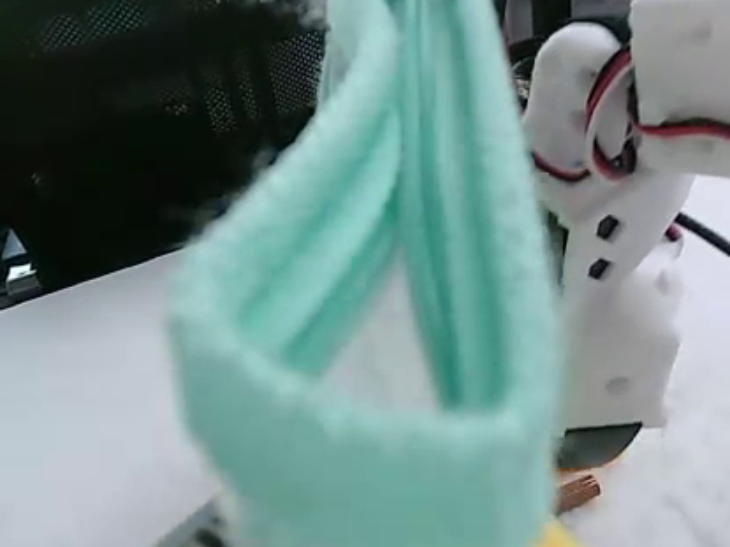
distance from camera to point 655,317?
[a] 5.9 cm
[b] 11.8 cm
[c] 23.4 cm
c
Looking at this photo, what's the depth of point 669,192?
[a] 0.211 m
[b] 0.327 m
a
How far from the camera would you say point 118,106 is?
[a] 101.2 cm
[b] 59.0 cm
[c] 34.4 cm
b
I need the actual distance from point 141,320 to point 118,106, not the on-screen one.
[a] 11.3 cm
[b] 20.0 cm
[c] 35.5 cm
b
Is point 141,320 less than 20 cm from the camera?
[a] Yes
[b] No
b
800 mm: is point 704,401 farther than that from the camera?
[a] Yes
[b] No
b
